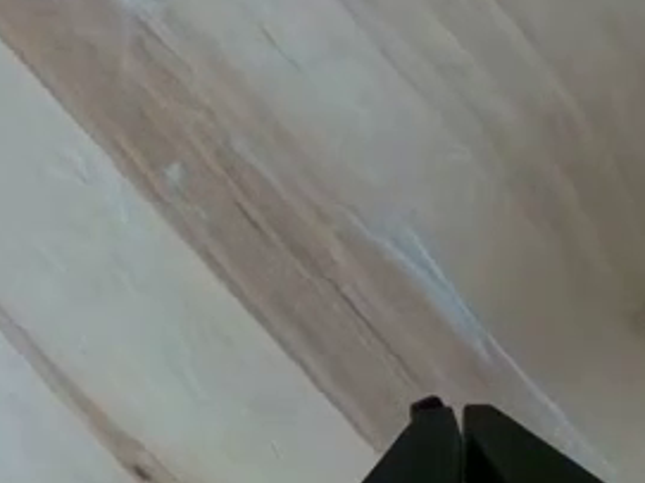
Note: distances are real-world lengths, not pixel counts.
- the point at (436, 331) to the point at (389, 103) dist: 3.6 cm.
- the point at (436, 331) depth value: 12.1 cm.
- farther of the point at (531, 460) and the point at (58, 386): The point at (58, 386).
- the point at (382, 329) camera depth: 12.5 cm.
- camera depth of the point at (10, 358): 16.1 cm.
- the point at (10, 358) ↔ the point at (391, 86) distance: 9.9 cm.
